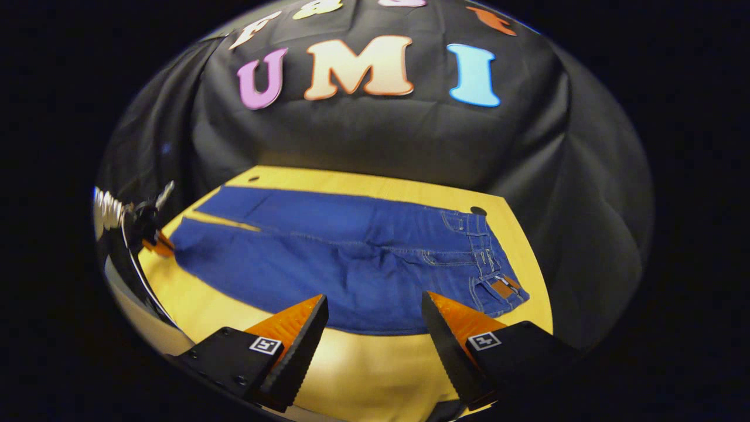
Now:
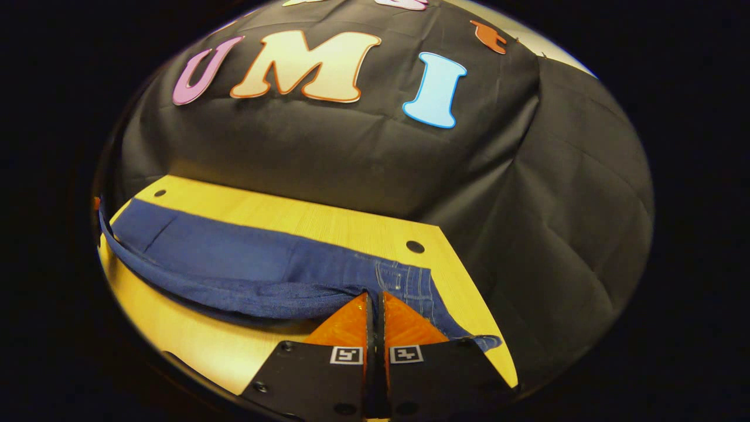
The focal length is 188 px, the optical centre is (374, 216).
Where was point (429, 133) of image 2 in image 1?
[478, 112]
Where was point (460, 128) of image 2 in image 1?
[505, 105]
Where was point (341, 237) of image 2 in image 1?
[415, 202]
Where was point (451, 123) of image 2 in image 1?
[496, 102]
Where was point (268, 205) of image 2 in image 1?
[352, 181]
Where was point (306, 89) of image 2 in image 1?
[367, 87]
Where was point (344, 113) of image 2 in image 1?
[404, 103]
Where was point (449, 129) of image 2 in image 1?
[495, 107]
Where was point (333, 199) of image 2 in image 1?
[407, 174]
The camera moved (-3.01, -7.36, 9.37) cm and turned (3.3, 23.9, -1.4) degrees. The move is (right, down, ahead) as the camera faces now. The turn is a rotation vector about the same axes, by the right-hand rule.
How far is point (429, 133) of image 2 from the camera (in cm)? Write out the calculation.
Same point in image 1: (478, 112)
Lens distortion: too large to triangulate
Depth by eye ≈ 49.6 cm
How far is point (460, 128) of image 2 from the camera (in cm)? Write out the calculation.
Same point in image 1: (505, 105)
Lens distortion: too large to triangulate
Depth by eye ≈ 49.4 cm
